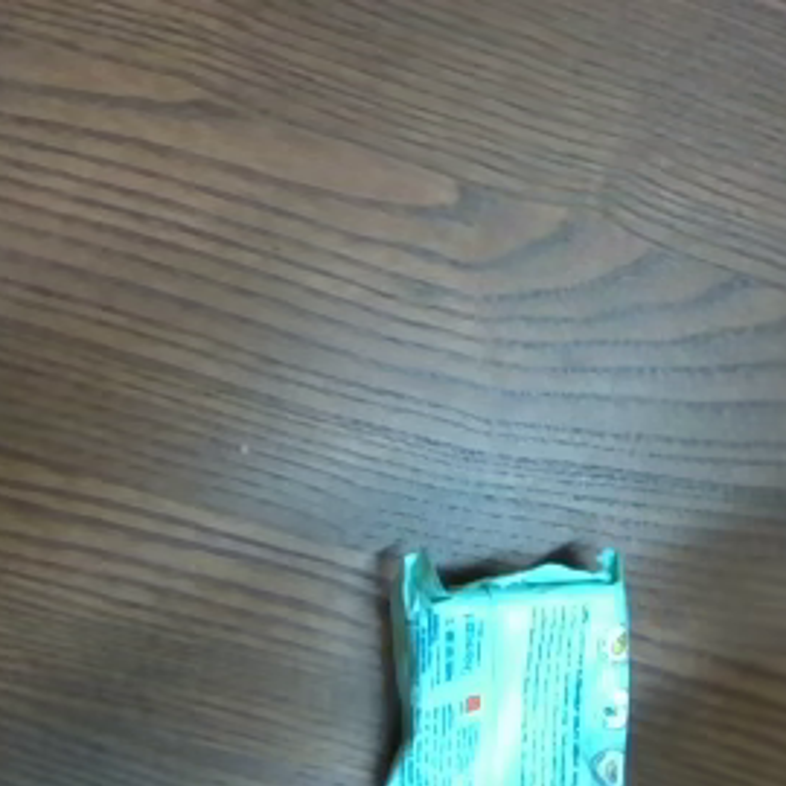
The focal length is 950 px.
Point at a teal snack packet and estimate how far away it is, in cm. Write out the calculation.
Position in the image: (507, 781)
Opposite edges: (403, 749), (624, 749)
Size in pixels = 624 - 403 = 221 px
Real size: about 6.7 cm
Distance = focal length * real size / size in pixels = 950 * 6.7 / 221 = 28.8 cm
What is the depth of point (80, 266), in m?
0.288
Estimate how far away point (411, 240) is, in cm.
30.1
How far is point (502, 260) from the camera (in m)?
0.305
